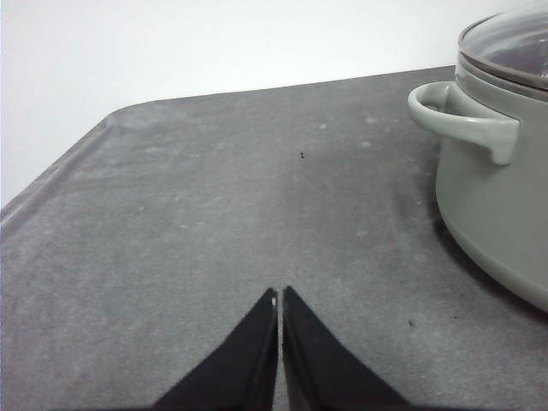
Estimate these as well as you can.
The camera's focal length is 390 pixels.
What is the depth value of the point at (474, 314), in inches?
9.9 in

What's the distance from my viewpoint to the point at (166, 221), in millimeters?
389 mm

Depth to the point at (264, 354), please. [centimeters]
8.7 cm

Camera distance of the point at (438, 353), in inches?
9.1 in

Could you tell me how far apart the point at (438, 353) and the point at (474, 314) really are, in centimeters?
4.0 cm

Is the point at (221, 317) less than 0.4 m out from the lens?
yes

